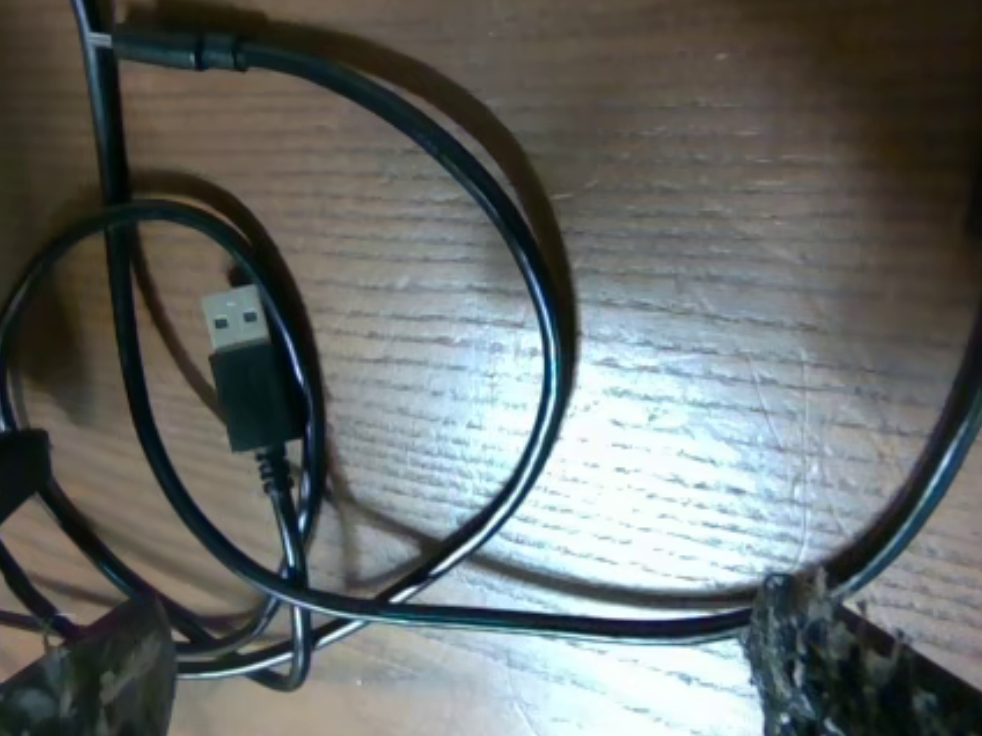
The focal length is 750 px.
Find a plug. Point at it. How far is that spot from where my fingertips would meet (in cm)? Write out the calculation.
Where the fingertips would meet: pixel (441, 666), depth ≈ 9.5 cm
Plug: pixel (260, 401), depth ≈ 15.7 cm
Forward = object depth - fingertip depth = 15.7 - 9.5 = 6.2 cm
Right of the fingertips ≈ -3.8 cm
Down from the fingertips ≈ -3.2 cm
Total distance = √(forward² + right² + down²) = √(6.2² + (-3.8)² + (-3.2)²) = 7.9 cm
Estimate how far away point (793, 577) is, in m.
0.13
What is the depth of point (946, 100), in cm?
9.9
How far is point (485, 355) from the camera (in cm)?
14.0
